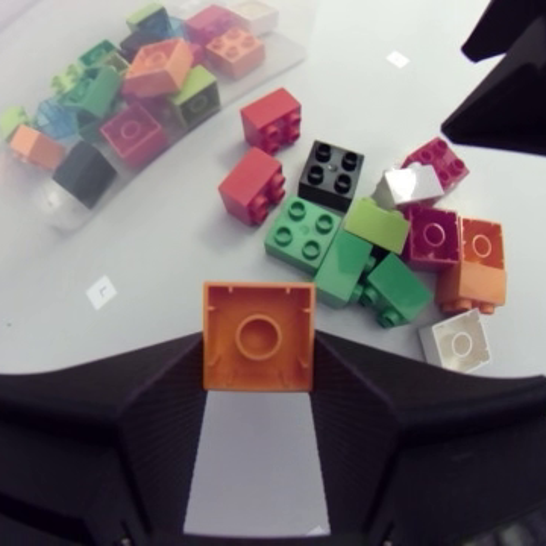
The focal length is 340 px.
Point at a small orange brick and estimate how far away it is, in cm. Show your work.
Location: (260, 328)
Opposite edges: (203, 337), (313, 337)
Span in the image = 313 - 203 = 110 px
Actual span ≈ 3.2 cm
Distance = focal length × actual span / span in the image = 340 × 3.2 / 110 = 9.9 cm
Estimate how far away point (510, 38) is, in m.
0.125
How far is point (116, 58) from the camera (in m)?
0.128
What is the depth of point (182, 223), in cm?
20.5
